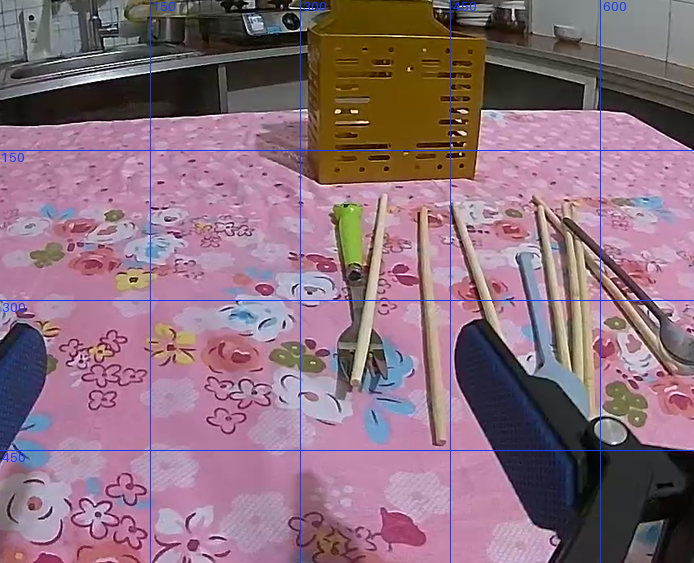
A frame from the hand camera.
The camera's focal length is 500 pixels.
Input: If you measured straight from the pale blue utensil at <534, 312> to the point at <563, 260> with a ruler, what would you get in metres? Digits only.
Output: 0.071
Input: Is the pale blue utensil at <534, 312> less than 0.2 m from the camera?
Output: No
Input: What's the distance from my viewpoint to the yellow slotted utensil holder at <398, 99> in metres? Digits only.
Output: 0.400
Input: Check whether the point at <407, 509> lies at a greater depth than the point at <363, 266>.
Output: No
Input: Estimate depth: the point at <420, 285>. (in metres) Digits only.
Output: 0.305
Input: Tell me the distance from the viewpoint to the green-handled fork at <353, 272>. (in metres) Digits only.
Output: 0.306
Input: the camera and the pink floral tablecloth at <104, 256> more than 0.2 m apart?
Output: Yes
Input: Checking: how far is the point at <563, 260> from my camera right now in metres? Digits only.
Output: 0.333
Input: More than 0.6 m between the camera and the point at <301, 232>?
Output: No
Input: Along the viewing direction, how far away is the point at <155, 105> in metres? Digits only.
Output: 1.136
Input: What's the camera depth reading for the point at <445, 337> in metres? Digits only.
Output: 0.267
